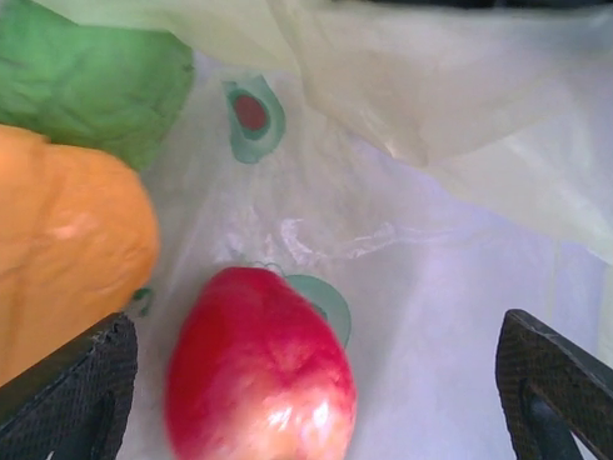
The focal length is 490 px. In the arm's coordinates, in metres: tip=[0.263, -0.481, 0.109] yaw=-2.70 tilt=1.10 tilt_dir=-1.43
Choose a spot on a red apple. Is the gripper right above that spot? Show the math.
Red apple: pixel (258, 378)
Going straight down, the gripper lands at: (216, 376)
Gap right in the picture ≈ 0.011 m
Gap up in the picture ≈ -0.001 m
Picture right, in the arm's axes = (cos(yaw), sin(yaw)) = (cos(-2.70), sin(-2.70)) = (-0.904, -0.427)
Picture up, in the arm's axes = (-sin(yaw), cos(yaw)) = (0.427, -0.904)
Move = gap right · picture right + gap up · picture up = 0.011 · (-0.904, -0.427) + (-0.001) · (0.427, -0.904) = (-0.010, -0.004) m
Target = tip + move = (0.263, -0.481) + (-0.010, -0.004) = (0.253, -0.485) m
Distance to move = √((-0.010)² + (-0.004)²) = 0.011 m
Lined up (within 0.02 m)? 0.011 < 0.02, so yes
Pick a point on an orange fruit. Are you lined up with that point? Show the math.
Orange fruit: pixel (24, 243)
Going straight down, the gripper lands at: (216, 376)
Gap right in the picture ≈ -0.056 m
Gap up in the picture ≈ 0.024 m
Picture right, in the arm's axes = (cos(yaw), sin(yaw)) = (cos(-2.70), sin(-2.70)) = (-0.904, -0.427)
Picture up, in the arm's axes = (-sin(yaw), cos(yaw)) = (0.427, -0.904)
Move = gap right · picture right + gap up · picture up = -0.056 · (-0.904, -0.427) + 0.024 · (0.427, -0.904) = (0.061, 0.002) m
Target = tip + move = (0.263, -0.481) + (0.061, 0.002) = (0.324, -0.479) m
Distance to move = √(0.061² + 0.002²) = 0.061 m
Lined up (within 0.02 m)? 0.061 ≥ 0.02, so no
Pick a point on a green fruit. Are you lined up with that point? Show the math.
Green fruit: pixel (80, 80)
Going straight down, the gripper lands at: (216, 376)
Gap right in the picture ≈ -0.054 m
Gap up in the picture ≈ 0.072 m
Picture right, in the arm's axes = (cos(yaw), sin(yaw)) = (cos(-2.70), sin(-2.70)) = (-0.904, -0.427)
Picture up, in the arm's axes = (-sin(yaw), cos(yaw)) = (0.427, -0.904)
Move = gap right · picture right + gap up · picture up = -0.054 · (-0.904, -0.427) + 0.072 · (0.427, -0.904) = (0.080, -0.042) m
Target = tip + move = (0.263, -0.481) + (0.080, -0.042) = (0.343, -0.523) m
Distance to move = √(0.080² + (-0.042)²) = 0.090 m
Lined up (within 0.02 m)? 0.090 ≥ 0.02, so no
